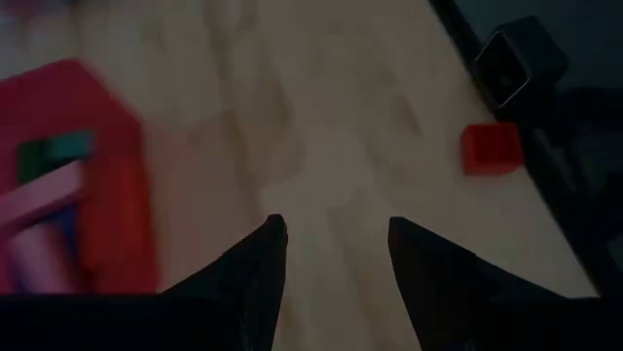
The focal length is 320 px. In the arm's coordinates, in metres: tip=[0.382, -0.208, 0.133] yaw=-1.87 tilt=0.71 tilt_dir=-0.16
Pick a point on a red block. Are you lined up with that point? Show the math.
Red block: pixel (492, 154)
Where the gripper would land if lowered straight down: (349, 266)
Gap right in the image: about 0.102 m
Gap up in the image: about 0.070 m
Image right, in the arm's axes = (cos(yaw), sin(yaw)) = (cos(-1.87), sin(-1.87)) = (-0.295, -0.956)
Image up, in the arm's axes = (-sin(yaw), cos(yaw)) = (0.956, -0.295)
Move = gap right * image right + gap up * image up = 0.102 * (-0.295, -0.956) + 0.070 * (0.956, -0.295) = (0.037, -0.118) m
New position = tip + move = (0.382, -0.208) + (0.037, -0.118) = (0.419, -0.326) m
Length of the move = sqrt(0.037^2 + (-0.118)^2) = 0.124 m
Lined up (within 0.02 m)? 0.124 >= 0.02, so no
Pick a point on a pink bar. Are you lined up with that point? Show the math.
Pink bar: pixel (54, 190)
Where the gripper would land if lowered straight down: (349, 266)
Gap right in the image: about -0.223 m
Gap up in the image: about 0.056 m
Image right, in the arm's axes = (cos(yaw), sin(yaw)) = (cos(-1.87), sin(-1.87)) = (-0.295, -0.956)
Image up, in the arm's axes = (-sin(yaw), cos(yaw)) = (0.956, -0.295)
Move = gap right * image right + gap up * image up = -0.223 * (-0.295, -0.956) + 0.056 * (0.956, -0.295) = (0.119, 0.197) m
New position = tip + move = (0.382, -0.208) + (0.119, 0.197) = (0.501, -0.011) m
Length of the move = sqrt(0.119^2 + 0.197^2) = 0.230 m
Lined up (within 0.02 m)? 0.230 >= 0.02, so no
